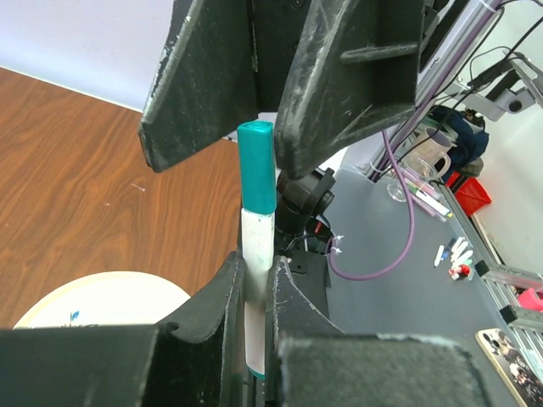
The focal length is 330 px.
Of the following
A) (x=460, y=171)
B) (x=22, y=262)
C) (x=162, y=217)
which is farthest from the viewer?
(x=460, y=171)

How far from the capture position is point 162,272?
0.453 meters

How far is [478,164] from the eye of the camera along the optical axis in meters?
1.630

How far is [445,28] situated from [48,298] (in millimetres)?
575

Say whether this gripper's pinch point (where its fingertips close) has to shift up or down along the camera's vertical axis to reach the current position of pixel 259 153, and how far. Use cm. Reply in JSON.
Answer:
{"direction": "up", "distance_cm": 4.2}

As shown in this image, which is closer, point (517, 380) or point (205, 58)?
point (205, 58)

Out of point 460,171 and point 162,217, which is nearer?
point 162,217

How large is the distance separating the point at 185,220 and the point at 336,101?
1.556 ft

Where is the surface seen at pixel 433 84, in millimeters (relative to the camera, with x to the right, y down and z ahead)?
(328, -256, 689)

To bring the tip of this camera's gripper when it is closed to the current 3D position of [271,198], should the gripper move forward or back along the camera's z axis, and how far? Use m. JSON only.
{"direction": "back", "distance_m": 0.030}

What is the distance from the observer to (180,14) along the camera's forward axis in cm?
10.3

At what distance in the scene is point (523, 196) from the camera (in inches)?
91.78

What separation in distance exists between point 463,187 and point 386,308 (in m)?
2.517

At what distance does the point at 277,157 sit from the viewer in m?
0.080

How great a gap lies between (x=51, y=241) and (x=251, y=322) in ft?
1.318

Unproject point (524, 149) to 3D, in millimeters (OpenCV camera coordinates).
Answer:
(1831, -418, 2414)

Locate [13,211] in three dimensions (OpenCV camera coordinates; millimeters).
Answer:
(-349, 7, 432)

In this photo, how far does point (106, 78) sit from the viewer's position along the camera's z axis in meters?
0.715

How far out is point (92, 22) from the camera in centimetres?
64.1

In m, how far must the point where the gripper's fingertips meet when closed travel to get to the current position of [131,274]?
0.331

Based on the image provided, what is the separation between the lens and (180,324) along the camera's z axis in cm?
7.5

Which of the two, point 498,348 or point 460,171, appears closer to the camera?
point 498,348

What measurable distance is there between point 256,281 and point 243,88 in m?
0.077

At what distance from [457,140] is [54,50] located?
1.318 metres

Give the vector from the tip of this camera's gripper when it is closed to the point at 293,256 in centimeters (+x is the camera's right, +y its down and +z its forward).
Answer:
(3.5, 5.9, 40.2)

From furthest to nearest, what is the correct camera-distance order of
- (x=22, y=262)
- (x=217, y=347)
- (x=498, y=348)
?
(x=498, y=348) → (x=22, y=262) → (x=217, y=347)

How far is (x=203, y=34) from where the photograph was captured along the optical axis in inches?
4.04
